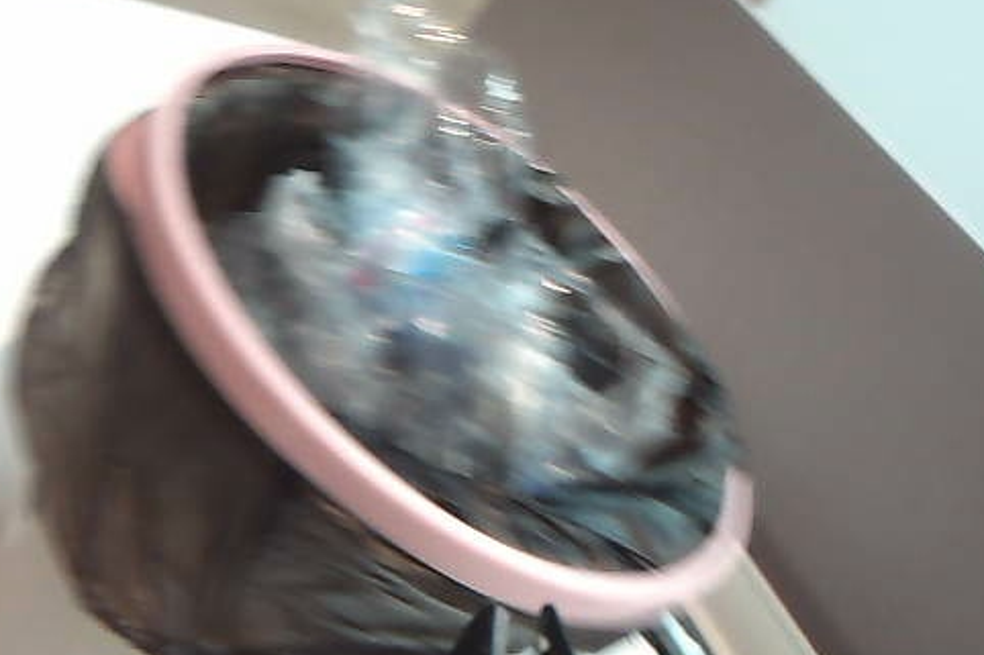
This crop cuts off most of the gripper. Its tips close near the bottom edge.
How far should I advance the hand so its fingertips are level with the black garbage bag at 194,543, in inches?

4.4 in

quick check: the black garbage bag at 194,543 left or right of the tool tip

left

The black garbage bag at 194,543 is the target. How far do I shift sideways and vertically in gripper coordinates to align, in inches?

4.1 in to the left, 4.5 in down

